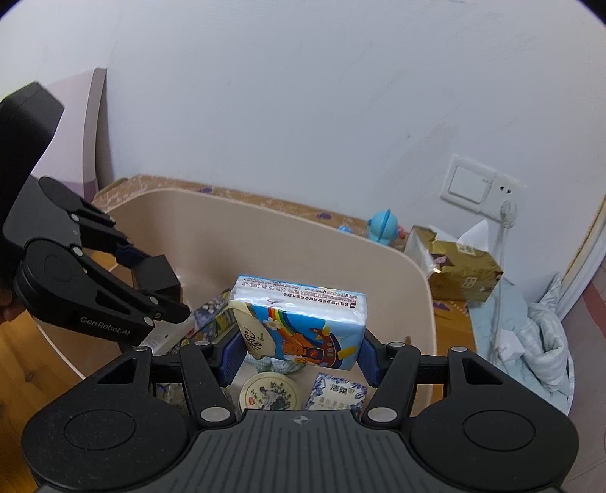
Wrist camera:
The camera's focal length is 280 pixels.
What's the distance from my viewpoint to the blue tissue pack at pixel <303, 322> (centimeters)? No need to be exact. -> 12
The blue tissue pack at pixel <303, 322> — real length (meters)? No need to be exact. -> 0.06
